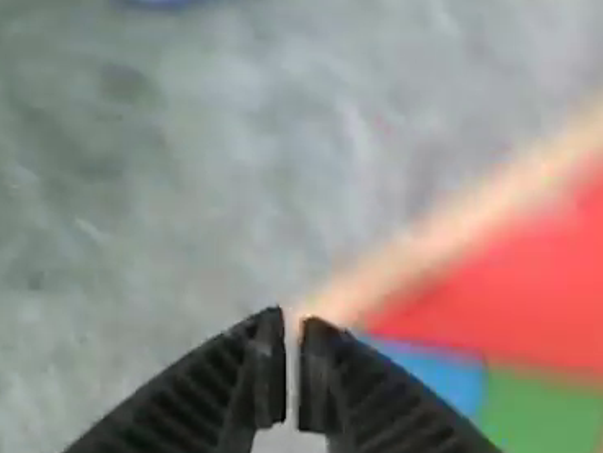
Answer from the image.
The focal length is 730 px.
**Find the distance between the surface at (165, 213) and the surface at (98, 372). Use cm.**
4.5 cm

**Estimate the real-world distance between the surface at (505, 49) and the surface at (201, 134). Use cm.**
7.7 cm

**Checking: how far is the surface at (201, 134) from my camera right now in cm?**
17.9 cm

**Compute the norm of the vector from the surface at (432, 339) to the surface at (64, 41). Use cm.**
11.3 cm

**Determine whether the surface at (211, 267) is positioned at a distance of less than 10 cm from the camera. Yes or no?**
No

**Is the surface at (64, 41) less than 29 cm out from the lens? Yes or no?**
Yes

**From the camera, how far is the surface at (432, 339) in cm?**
18.3 cm

